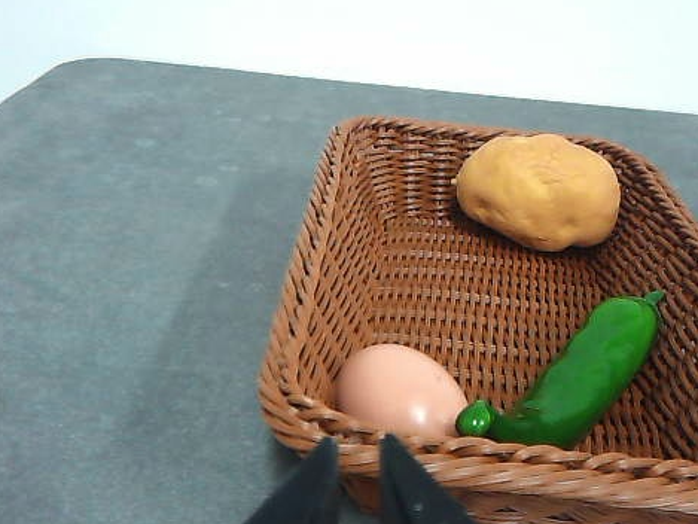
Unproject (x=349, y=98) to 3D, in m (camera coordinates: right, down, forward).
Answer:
(0.000, -0.158, 0.666)

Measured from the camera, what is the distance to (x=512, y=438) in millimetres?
238

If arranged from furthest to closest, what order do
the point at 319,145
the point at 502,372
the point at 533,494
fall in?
1. the point at 319,145
2. the point at 502,372
3. the point at 533,494

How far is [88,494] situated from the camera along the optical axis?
24.7 centimetres

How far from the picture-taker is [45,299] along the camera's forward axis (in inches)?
13.62

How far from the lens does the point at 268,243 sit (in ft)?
1.357

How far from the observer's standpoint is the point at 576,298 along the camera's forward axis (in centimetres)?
37.3

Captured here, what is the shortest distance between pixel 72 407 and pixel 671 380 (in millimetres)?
258

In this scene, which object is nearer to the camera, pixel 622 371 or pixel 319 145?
pixel 622 371

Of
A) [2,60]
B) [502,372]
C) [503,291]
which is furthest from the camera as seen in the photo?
[2,60]

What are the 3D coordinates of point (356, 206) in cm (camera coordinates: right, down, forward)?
(0.4, -3.1, 37.7)

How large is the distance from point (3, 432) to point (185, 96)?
42.5 centimetres

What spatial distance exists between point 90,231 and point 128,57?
1.162ft

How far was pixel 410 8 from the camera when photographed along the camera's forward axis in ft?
2.202

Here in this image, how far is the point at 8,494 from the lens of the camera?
24.4cm

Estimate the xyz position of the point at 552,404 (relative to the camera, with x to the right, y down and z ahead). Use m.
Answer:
(0.078, 0.054, 0.255)

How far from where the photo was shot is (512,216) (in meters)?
0.385

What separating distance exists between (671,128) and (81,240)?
566 millimetres

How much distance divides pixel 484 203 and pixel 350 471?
23.0 cm

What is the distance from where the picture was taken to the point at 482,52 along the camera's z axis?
2.280 ft

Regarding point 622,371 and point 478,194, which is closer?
point 622,371

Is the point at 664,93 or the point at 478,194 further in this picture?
the point at 664,93

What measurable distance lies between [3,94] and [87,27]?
0.120m
